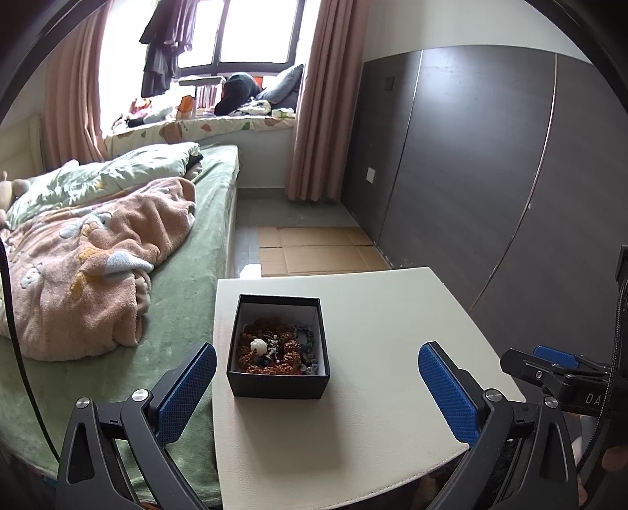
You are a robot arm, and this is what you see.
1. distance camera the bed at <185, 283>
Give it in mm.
374 mm
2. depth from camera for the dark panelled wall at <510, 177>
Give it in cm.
52.0 cm
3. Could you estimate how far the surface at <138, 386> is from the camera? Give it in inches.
8.4 in
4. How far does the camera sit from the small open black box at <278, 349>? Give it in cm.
27.6 cm
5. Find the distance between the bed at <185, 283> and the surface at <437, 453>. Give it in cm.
45.1 cm
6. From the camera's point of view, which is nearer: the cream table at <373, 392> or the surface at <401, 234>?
the cream table at <373, 392>
